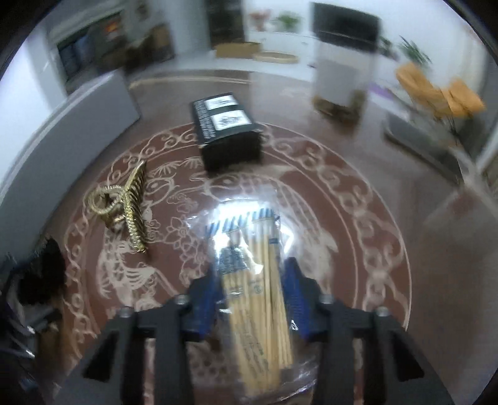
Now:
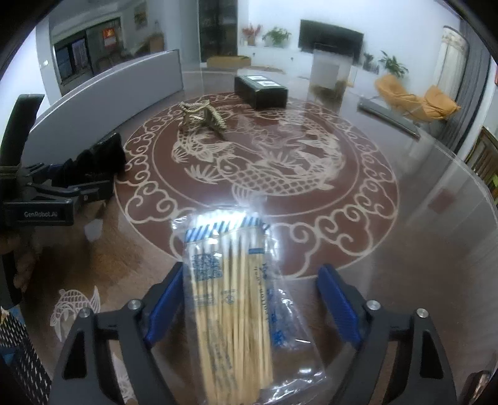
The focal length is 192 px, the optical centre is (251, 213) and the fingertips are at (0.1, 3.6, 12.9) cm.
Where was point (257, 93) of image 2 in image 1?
[203, 150]
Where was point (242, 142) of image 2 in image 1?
[168, 270]
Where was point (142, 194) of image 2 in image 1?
[81, 331]
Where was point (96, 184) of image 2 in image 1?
[44, 316]
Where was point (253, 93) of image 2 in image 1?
[199, 147]
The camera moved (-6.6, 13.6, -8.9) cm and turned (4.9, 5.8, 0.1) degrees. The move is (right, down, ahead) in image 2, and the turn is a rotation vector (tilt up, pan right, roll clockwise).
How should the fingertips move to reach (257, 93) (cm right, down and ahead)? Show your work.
Same point in image 1: (203, 150)
Lens distortion: large, but it mostly cancels out here
Corrected for the turn = (203, 150) rotated by (-4.9, -5.8, -0.1) degrees = (183, 166)
Shift in x = 183 - 257 = -74 px
Pixels from centre = 183 - 251 = -68 px
Depth = (focal length × move right - pixels from centre × move ahead) / shift = (192 × (-6.6) - (-68) × (-8.9)) / (-74) = (-1267.2 - 605.2) / (-74) = -1872.4 / (-74) = 25.3 cm
Right of the camera ≈ 0.8 cm
Down from the camera ≈ -18.4 cm
Offset = (right, down, depth) - fingertips = (0.8, -18.4, 25.3) - (0.1, 3.6, 12.9) = (0.7, -22.0, 12.4) cm
Between the fingers? no
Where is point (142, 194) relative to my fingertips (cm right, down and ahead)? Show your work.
Same point in image 1: (81, 331)
Lens distortion: too large to triangulate
Depth ≈ 16.1 cm
Right of the camera ≈ -10.4 cm
Down from the camera ≈ -1.8 cm
Offset = (right, down, depth) - fingertips = (-10.4, -1.8, 16.1) - (0.1, 3.6, 12.9) = (-10.5, -5.4, 3.2) cm
Between the fingers? no
